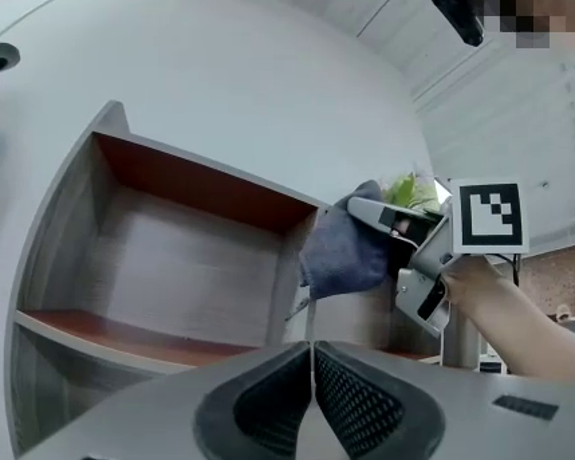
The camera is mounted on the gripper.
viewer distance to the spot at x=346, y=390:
70 millimeters.
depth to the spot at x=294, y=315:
245 millimeters.
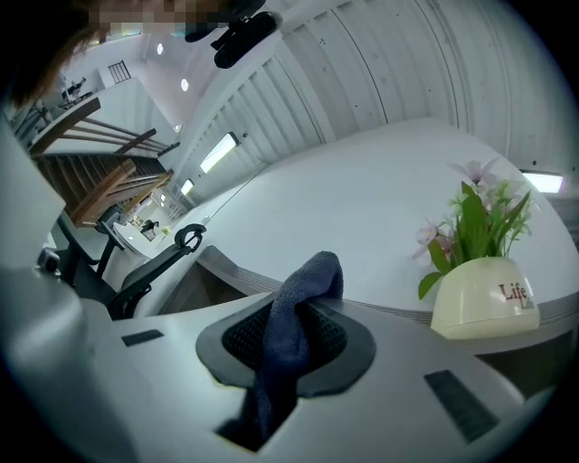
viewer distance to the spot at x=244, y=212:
836 millimeters.
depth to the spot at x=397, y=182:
362 millimeters.
